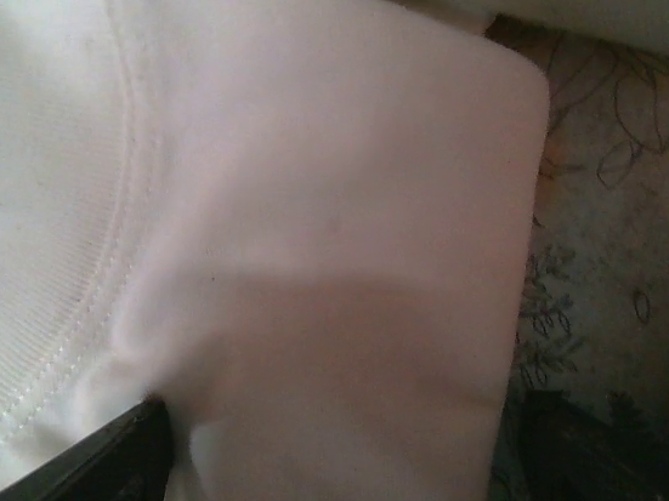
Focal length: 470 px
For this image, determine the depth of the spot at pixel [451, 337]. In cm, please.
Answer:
9.4 cm.
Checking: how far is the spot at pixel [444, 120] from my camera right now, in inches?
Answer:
3.8 in.
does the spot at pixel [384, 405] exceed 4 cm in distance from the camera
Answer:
Yes.
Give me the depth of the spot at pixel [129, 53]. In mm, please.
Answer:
110 mm.
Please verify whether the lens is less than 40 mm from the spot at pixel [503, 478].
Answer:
No.
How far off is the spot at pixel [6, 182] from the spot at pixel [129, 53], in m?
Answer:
0.043 m.
